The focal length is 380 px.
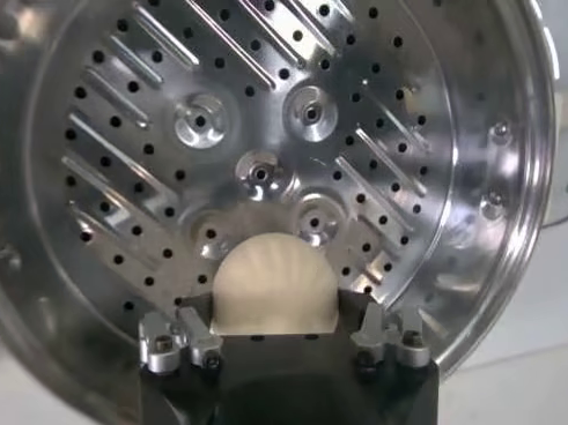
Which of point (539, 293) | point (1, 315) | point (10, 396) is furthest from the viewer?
point (539, 293)

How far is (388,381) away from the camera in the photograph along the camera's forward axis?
0.14 metres

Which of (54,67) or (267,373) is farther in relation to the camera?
(54,67)

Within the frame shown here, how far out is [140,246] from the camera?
0.24 metres

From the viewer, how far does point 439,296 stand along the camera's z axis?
25.6 centimetres

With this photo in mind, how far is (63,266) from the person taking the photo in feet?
0.73

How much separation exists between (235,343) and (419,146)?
0.617 ft

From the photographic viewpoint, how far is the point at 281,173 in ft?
0.83

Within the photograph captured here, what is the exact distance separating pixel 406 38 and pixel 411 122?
0.177ft

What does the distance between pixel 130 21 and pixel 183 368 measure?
0.19 metres

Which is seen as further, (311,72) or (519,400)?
(519,400)

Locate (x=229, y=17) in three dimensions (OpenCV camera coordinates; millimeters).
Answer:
(-33, -117, 229)

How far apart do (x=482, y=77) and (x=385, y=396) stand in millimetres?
192

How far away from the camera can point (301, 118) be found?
0.820 ft

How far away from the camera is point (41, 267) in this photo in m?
0.21

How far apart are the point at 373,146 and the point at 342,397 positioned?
0.18 metres

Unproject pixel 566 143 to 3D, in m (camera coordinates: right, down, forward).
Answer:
(0.346, -0.084, 0.481)

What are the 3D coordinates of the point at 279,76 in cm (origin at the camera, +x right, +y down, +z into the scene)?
(-0.3, -8.6, 24.2)

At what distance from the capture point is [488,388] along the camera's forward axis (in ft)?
1.78

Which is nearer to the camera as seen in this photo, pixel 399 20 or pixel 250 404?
pixel 250 404

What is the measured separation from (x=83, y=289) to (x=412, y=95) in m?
0.25

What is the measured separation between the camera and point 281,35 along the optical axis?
237 mm

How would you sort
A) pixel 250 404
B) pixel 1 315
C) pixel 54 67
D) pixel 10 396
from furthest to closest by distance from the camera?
pixel 10 396
pixel 54 67
pixel 1 315
pixel 250 404
